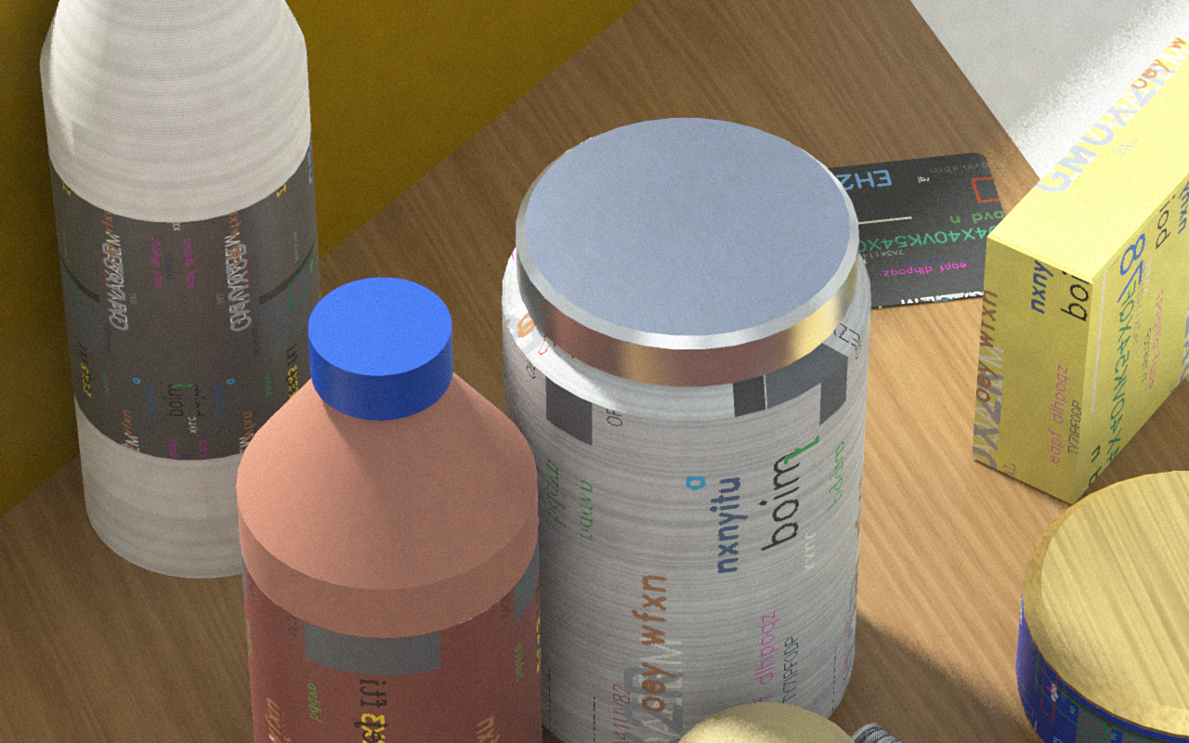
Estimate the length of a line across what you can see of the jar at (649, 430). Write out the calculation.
True size: about 7.6 cm
Edges: (519, 430), (864, 430)
Apparent size = 864 - 519 = 345 px
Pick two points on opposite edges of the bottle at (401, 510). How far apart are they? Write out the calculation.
True size: about 6.4 cm
Edges: (238, 513), (537, 509)
Apparent size = sqrt((537 - 238)^2 + (513 - 509)^2) = 299 px
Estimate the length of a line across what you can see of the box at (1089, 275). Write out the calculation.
True size: about 9.4 cm
Edges: (1074, 503), (1100, 116)
Apparent size = sqrt((1100 - 1074)^2 + (503 - 116)^2) = 388 px
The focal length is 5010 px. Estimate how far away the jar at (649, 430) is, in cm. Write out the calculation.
Distance from the camera = focal length * true size / apparent size = 5010 * 7.6 / 345 = 110.4 cm
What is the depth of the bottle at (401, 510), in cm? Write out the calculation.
Distance from the camera = focal length * true size / apparent size = 5010 * 6.4 / 299 = 107.2 cm
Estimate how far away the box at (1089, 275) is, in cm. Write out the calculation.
Distance from the camera = focal length * true size / apparent size = 5010 * 9.4 / 388 = 121.4 cm
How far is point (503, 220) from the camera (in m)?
1.294
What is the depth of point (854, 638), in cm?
116.6
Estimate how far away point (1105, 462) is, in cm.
122.5
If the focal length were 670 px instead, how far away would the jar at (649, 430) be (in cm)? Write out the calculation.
Distance from the camera = focal length * true size / apparent size = 670 * 7.6 / 345 = 14.8 cm
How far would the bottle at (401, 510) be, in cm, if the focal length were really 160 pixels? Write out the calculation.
Distance from the camera = focal length * true size / apparent size = 160 * 6.4 / 299 = 3.4 cm
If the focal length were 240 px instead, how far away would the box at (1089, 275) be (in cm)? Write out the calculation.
Distance from the camera = focal length * true size / apparent size = 240 * 9.4 / 388 = 5.8 cm
